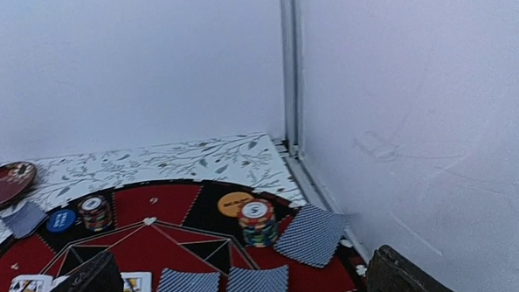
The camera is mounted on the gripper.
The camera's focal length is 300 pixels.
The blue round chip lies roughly 14.6 inches from the fingertips.
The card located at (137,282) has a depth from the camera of 10.4 inches.
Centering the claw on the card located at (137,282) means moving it 4.2 inches left and 7.1 inches down.
